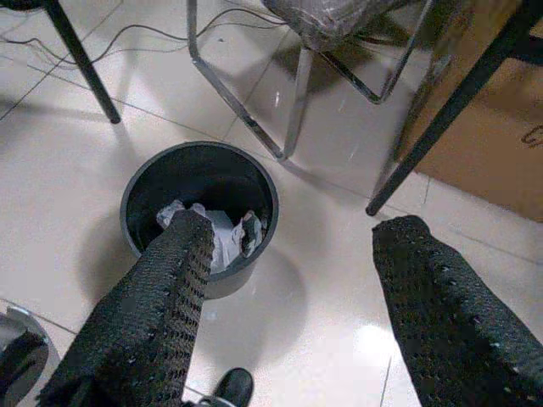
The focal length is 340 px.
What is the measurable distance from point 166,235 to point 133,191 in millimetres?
495

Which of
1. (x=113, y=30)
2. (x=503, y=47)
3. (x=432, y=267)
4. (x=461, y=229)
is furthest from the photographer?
(x=113, y=30)

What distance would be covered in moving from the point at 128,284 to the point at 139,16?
3.891ft

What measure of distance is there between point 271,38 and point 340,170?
480 millimetres

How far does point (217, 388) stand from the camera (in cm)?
62.6

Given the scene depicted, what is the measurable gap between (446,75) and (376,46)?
0.445 metres

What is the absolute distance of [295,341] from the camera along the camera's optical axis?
678mm

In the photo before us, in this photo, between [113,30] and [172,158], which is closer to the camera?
[172,158]

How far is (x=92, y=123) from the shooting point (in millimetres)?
863

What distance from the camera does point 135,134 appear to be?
856 mm

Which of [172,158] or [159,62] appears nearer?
[172,158]

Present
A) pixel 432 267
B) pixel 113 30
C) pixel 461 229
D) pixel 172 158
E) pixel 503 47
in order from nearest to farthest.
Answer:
pixel 432 267
pixel 503 47
pixel 172 158
pixel 461 229
pixel 113 30

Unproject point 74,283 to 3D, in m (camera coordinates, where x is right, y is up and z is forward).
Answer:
(-0.401, -0.169, 0.693)

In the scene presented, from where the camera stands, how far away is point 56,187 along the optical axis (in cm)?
78.4

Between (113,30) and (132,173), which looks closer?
(132,173)

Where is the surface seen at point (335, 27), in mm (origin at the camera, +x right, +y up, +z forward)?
(95, 258, 512)

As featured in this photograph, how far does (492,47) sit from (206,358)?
67.0cm

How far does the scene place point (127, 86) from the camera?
91.9 cm

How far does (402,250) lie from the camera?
0.273 ft

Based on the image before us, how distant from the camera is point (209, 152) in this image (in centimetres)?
58.5

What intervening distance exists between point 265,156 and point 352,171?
0.218 m

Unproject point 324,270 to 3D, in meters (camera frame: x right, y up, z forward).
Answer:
(0.113, -0.153, 0.742)

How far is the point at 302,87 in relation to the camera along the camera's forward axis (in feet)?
2.094
